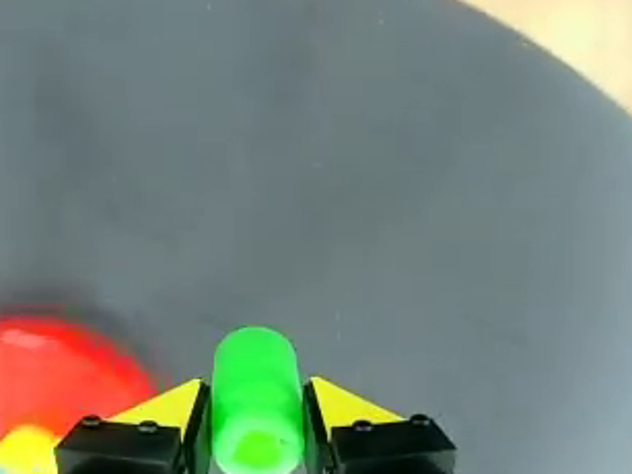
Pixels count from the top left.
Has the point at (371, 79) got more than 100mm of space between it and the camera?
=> yes
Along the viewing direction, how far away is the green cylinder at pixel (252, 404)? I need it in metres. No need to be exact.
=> 0.10m
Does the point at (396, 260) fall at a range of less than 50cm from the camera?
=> yes
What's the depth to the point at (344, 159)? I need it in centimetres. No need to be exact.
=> 23cm
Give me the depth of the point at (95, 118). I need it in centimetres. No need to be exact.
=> 21cm
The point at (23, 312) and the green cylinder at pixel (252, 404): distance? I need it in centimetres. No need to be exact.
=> 19cm
